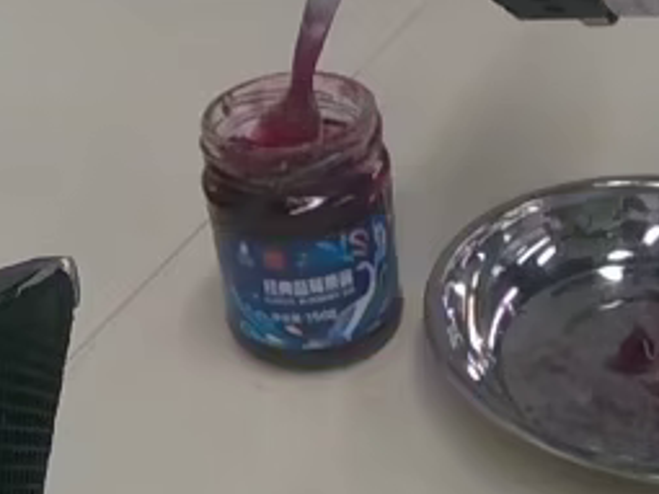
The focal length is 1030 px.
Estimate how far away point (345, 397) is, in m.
0.311
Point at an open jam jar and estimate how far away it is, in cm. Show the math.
Location: (298, 218)
Edge pixels: (216, 228), (391, 212)
Size in pixels = sqrt((391 - 216)^2 + (228 - 212)^2) = 176 px
Real size: about 5.2 cm
Depth = focal length * real size / size in pixels = 1030 * 5.2 / 176 = 30.4 cm
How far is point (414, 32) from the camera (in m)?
0.540
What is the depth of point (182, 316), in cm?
35.3
